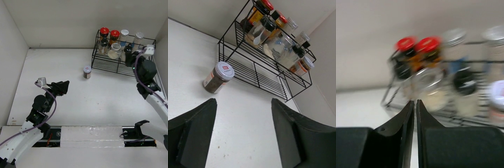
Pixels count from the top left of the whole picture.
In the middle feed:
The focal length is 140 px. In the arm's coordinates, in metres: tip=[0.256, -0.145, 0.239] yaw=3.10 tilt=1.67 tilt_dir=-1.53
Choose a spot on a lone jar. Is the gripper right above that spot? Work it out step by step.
Lone jar: at (218, 77)
Going straight down, the gripper lands at: (174, 159)
Error right in the image ≈ 0.021 m
Error up in the image ≈ 0.205 m
Image right, in the arm's axes = (cos(yaw), sin(yaw)) = (cos(3.10), sin(3.10)) = (-0.999, 0.042)
Image up, in the arm's axes = (-sin(yaw), cos(yaw)) = (-0.042, -0.999)
Move = error right · image right + error up · image up = 0.021 · (-0.999, 0.042) + 0.205 · (-0.042, -0.999) = (-0.030, -0.204) m
Goal = tip + move = (0.256, -0.145) + (-0.030, -0.204) = (0.226, -0.349) m
Length of the move = √((-0.030)² + (-0.204)²) = 0.206 m
Lined up (within 0.02 m)? 0.206 ≥ 0.02, so no
